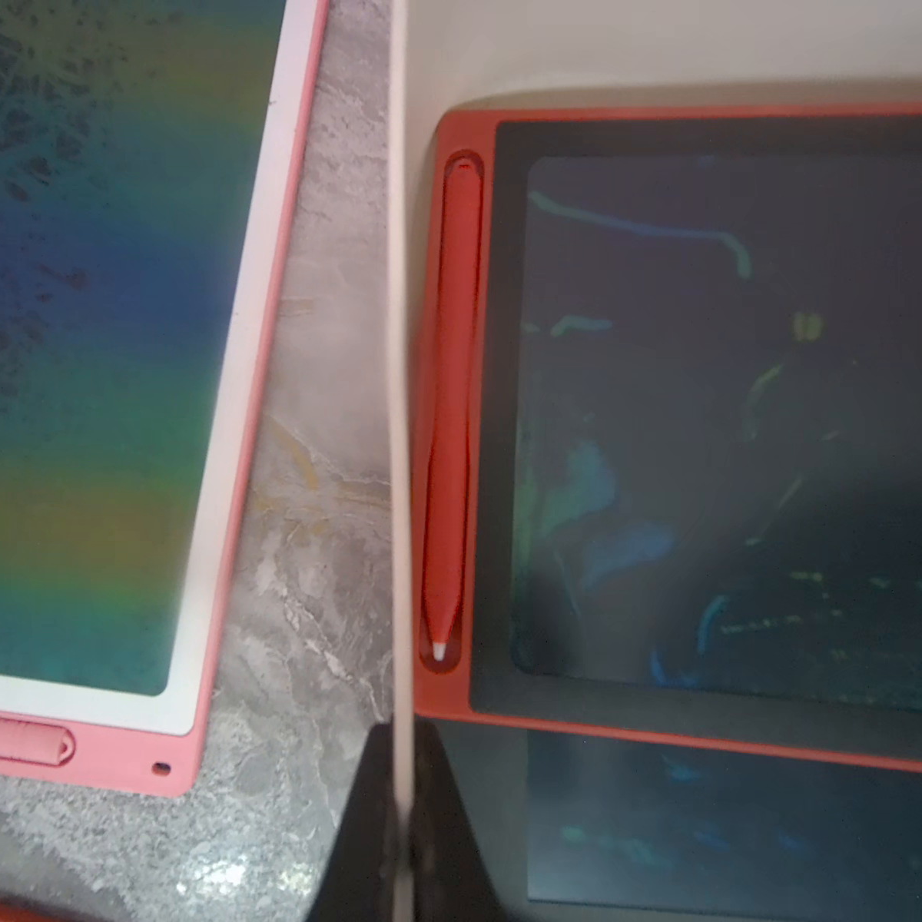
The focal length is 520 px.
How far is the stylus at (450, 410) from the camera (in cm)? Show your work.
Actual span ≈ 12.5 cm
Opposite edges: (438, 661), (464, 155)
Apparent span = √((464 − 438)² + (661 − 155)²) = 507 px
Distance = focal length × actual span ÷ apparent span = 520 × 12.5 ÷ 507 = 12.8 cm
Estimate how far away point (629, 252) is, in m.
0.135
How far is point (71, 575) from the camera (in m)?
0.142
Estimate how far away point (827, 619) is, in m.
0.130
